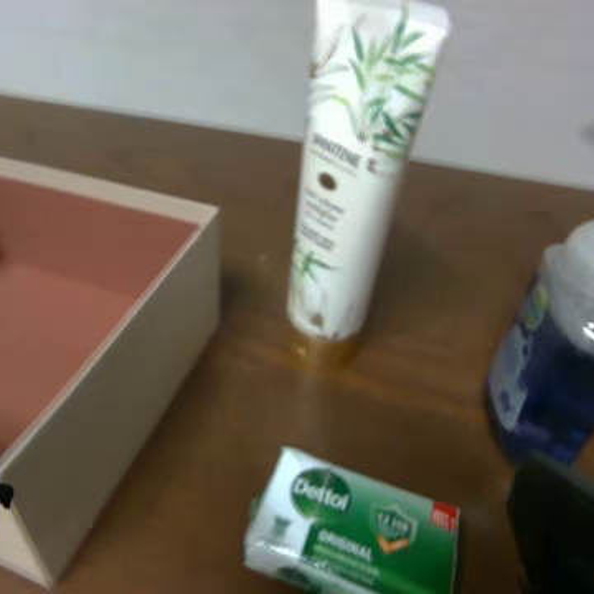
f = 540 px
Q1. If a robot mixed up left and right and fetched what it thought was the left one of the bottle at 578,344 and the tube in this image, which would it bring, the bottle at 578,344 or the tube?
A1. The bottle.

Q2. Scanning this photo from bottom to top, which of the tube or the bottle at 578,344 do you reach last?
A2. The tube.

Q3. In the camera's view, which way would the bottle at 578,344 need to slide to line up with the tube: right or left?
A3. Left.

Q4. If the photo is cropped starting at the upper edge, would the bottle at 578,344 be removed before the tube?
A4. No.

